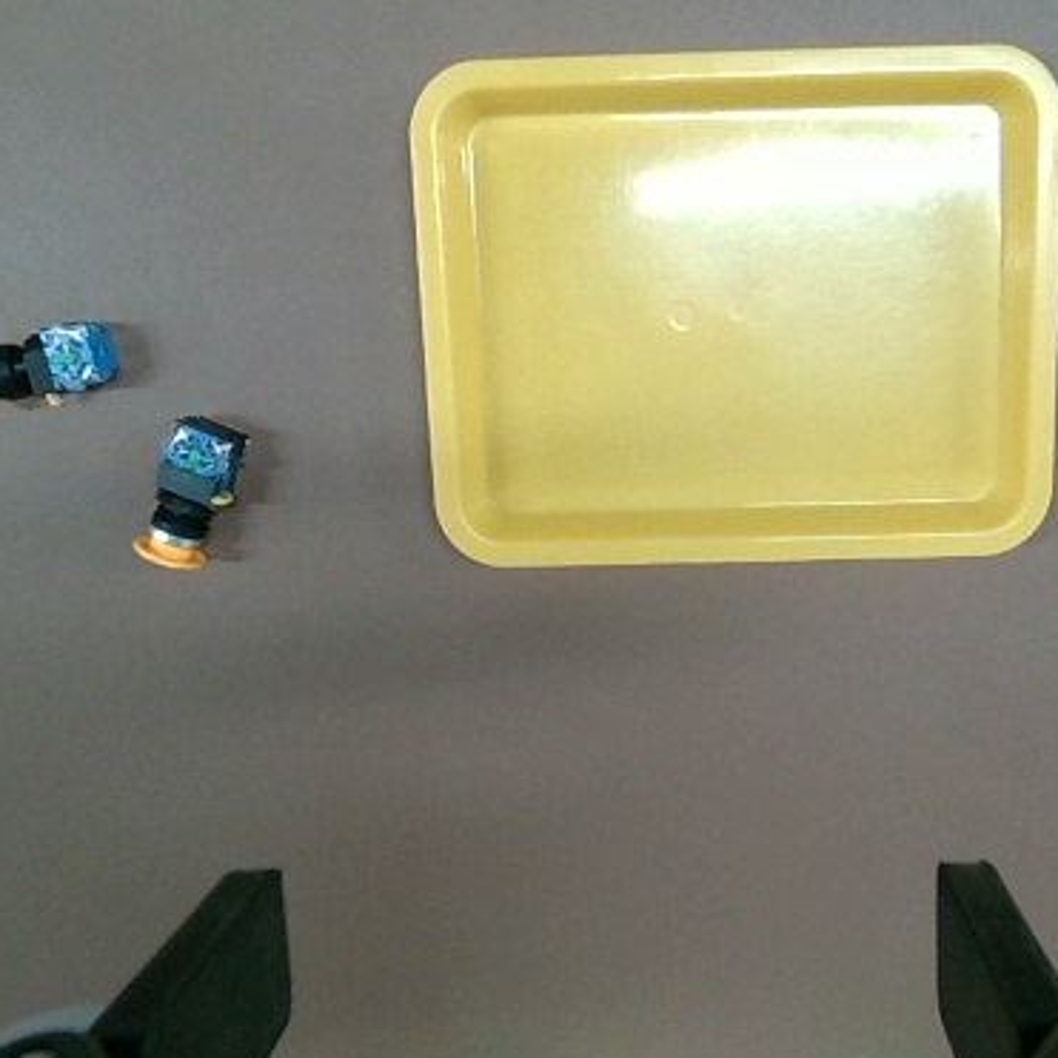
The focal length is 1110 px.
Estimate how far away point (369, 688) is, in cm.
64.5
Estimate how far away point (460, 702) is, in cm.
64.5
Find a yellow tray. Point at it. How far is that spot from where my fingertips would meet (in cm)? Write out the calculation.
Where the fingertips would meet: at (612, 885), depth: about 16.4 cm
Yellow tray: at (740, 292), depth: about 59.8 cm
Forward = object depth - fingertip depth = 59.8 - 16.4 = 43.4 cm
Right of the fingertips: about 4.0 cm
Down from the fingertips: about -16.3 cm
Total distance = sqrt(forward^2 + right^2 + down^2) = sqrt(43.4^2 + 4.0^2 + (-16.3)^2) = 46.5 cm
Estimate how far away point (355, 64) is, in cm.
58.0
